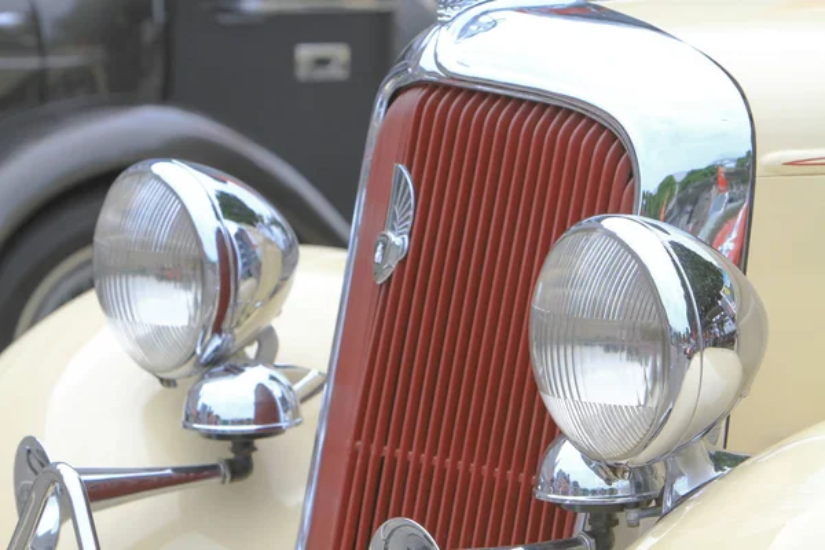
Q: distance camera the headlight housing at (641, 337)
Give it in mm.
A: Around 1783 mm.
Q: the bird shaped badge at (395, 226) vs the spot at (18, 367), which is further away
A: The spot at (18, 367).
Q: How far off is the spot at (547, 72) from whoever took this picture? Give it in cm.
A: Around 216.3 cm.
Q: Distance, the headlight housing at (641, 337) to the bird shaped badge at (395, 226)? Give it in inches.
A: Around 22.4 in.
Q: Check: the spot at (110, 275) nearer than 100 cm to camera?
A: Nope.
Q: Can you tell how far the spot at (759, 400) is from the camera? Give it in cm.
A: Around 212.8 cm.
